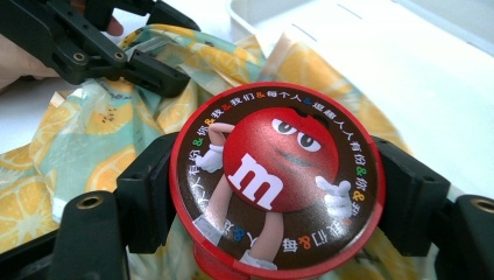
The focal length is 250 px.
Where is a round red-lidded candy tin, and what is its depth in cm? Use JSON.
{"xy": [276, 175], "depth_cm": 7.4}
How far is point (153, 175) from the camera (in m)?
0.072
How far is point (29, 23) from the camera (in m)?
0.131
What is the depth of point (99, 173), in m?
0.108
